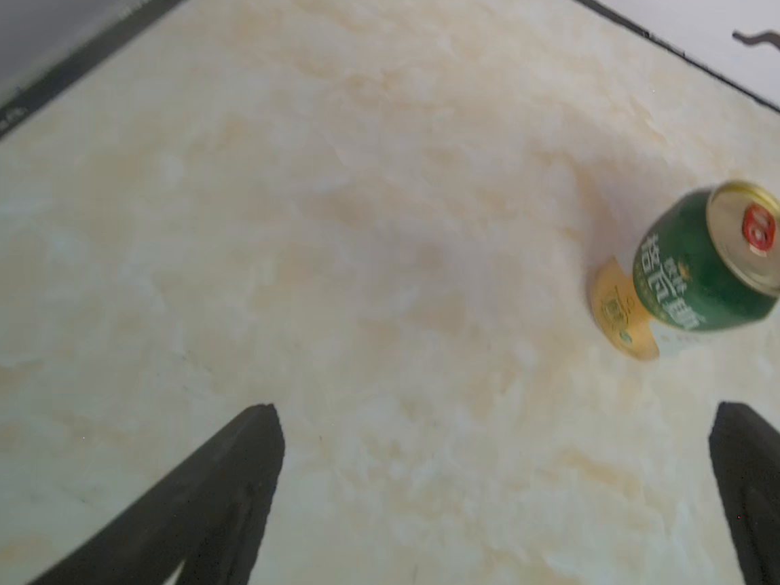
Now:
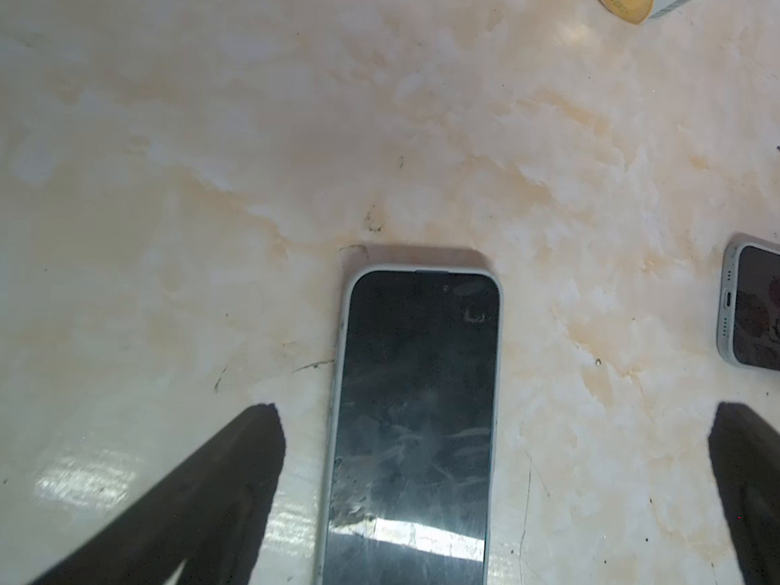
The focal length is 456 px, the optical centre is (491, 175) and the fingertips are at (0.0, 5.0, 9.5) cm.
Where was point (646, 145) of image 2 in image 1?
[686, 498]
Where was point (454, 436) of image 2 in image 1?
out of view
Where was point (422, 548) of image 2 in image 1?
out of view
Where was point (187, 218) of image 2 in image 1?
out of view
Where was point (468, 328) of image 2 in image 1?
out of view
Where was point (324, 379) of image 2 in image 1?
out of view
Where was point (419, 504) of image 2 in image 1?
out of view
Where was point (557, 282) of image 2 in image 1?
out of view
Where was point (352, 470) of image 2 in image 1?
out of view
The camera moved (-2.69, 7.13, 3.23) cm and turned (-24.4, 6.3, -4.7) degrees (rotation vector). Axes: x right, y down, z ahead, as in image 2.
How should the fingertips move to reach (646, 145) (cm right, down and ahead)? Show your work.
Same point in image 1: (686, 498)
Lens distortion: small, but non-square pixels can throw off triangulation
Depth by eye ~ 28.2 cm
Right of the camera ~ 9.6 cm
Down from the camera ~ -1.7 cm
From the fingertips = (right, down, depth) - fingertips = (9.6, -1.7, 28.2) - (0.0, 5.0, 9.5) = (9.6, -6.7, 18.7) cm
Between the fingers? no
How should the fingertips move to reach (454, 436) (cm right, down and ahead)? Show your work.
Same point in image 1: out of view, so can't triangulate
Depth by eye ~ 20.8 cm
Right of the camera ~ -1.7 cm
Down from the camera ~ 11.1 cm
From the fingertips = (right, down, depth) - fingertips = (-1.7, 11.1, 20.8) - (0.0, 5.0, 9.5) = (-1.7, 6.1, 11.3) cm
Between the fingers? no
